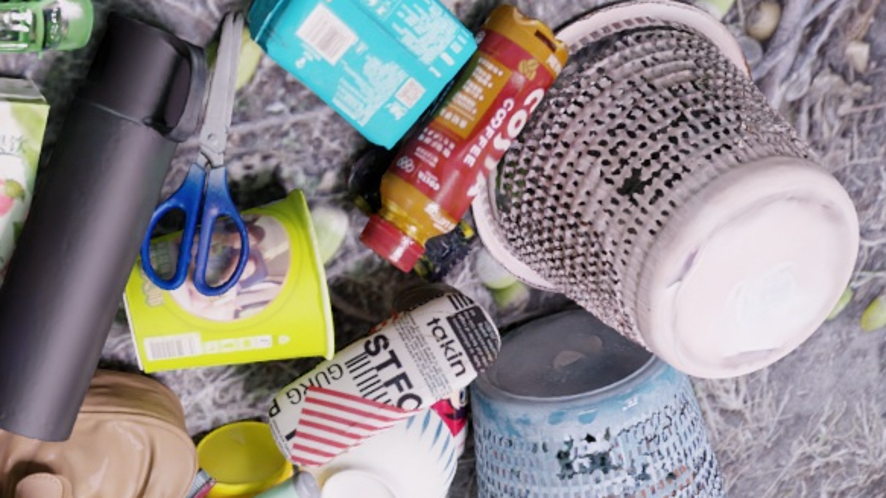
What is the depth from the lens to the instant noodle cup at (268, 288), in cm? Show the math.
Opposite edges: (126, 318), (324, 271)
Actual size across the line of sight ≈ 12.9 cm
Size in pixels = √((324 - 126)² + (318 - 271)²) = 204 px
Focal length ≈ 1390 px
Distance from the camera = focal length · actual size / size in pixels = 1390 · 12.9 / 204 = 87.9 cm
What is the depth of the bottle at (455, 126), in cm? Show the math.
Opposite edges: (537, 21), (382, 259)
Actual size across the line of sight ≈ 18.1 cm
Size in pixels = √((537 - 382)² + (259 - 21)²) = 284 px
Distance from the camera = focal length · actual size / size in pixels = 1390 · 18.1 / 284 = 88.6 cm
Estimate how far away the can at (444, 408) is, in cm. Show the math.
Opposite edges: (437, 281), (458, 443)
Actual size across the line of sight ≈ 11.9 cm
Size in pixels = √((458 - 437)² + (443 - 281)²) = 163 px
Distance from the camera = focal length · actual size / size in pixels = 1390 · 11.9 / 163 = 101.5 cm
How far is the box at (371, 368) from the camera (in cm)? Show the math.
Opposite edges: (273, 434), (495, 325)
Actual size across the line of sight ≈ 16.6 cm
Size in pixels = √((495 - 273)² + (434 - 325)²) = 247 px
Distance from the camera = focal length · actual size / size in pixels = 1390 · 16.6 / 247 = 93.4 cm
